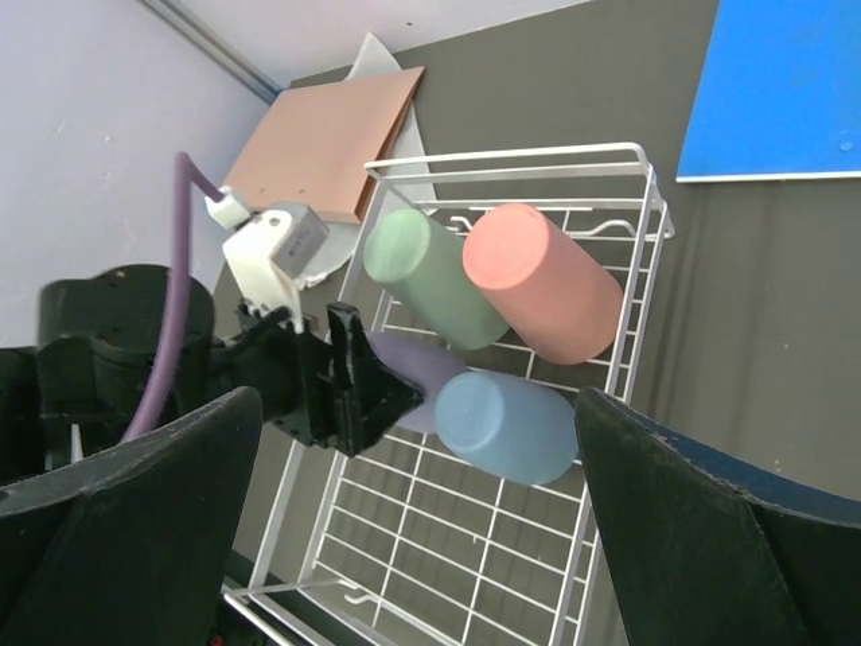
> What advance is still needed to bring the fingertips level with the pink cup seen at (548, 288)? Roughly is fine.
152 millimetres
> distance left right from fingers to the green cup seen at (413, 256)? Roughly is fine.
Left: 7 millimetres
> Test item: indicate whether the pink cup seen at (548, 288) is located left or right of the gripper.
Right
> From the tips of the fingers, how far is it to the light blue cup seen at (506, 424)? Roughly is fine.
186 millimetres
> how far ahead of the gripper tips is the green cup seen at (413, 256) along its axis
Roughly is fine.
196 millimetres
